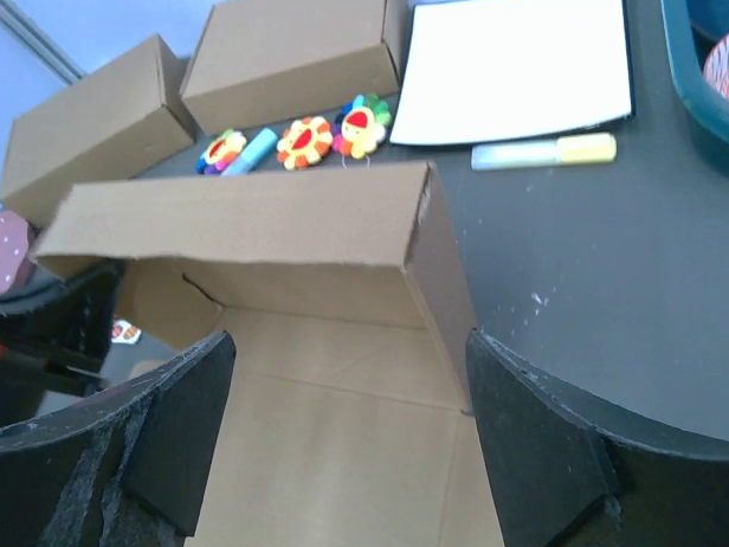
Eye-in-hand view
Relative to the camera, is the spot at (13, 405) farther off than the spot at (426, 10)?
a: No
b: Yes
a
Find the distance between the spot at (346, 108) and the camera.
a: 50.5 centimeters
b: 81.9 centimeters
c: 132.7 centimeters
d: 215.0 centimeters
a
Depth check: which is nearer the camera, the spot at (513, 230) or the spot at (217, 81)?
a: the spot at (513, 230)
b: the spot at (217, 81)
a
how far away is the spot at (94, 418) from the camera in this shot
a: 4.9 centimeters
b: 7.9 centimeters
b
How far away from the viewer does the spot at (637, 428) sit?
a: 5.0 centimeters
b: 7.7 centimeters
b
